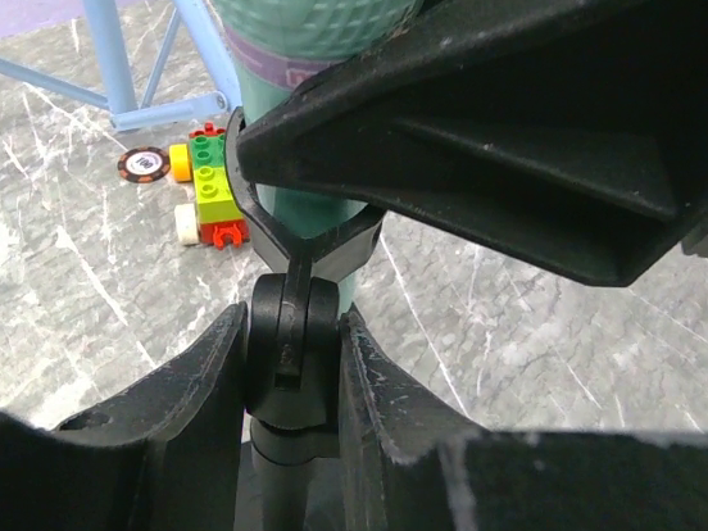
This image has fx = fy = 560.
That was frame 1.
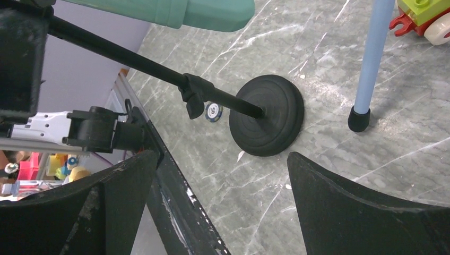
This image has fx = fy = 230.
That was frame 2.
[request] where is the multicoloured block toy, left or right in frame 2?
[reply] right
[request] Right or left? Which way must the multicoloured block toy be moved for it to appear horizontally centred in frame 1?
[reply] right
